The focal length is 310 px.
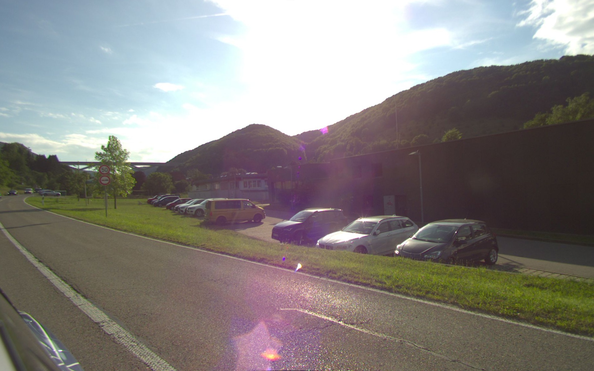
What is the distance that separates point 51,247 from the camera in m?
8.26

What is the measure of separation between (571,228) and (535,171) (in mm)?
3271

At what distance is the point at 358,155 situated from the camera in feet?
94.0

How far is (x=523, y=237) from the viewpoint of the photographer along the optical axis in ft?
49.6

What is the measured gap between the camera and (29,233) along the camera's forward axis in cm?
1118

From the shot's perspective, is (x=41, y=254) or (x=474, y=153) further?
(x=474, y=153)

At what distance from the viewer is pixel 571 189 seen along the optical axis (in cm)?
1582

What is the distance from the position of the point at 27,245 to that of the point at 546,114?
72.4m

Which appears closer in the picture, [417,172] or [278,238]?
[278,238]

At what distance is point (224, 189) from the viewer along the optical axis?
68.2 m

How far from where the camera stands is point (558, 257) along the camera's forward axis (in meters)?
11.1

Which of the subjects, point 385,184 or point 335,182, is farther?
point 335,182

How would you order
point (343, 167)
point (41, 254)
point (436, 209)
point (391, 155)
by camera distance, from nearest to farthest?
point (41, 254), point (436, 209), point (391, 155), point (343, 167)

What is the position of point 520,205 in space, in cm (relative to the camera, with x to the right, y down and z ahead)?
(1315, 120, 1778)

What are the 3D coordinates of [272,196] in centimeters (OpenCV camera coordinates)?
(-286, 162, 4391)

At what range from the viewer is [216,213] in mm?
22976

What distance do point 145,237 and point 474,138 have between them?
19.7 m

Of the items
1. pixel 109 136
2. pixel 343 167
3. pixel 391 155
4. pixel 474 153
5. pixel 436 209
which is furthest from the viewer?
pixel 109 136

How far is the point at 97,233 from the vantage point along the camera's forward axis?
11154mm

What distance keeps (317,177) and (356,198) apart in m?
7.81

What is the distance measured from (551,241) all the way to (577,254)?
3.18 meters

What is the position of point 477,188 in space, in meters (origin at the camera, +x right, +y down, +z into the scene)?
(11.83, 0.27, 19.72)

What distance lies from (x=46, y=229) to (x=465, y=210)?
74.6ft
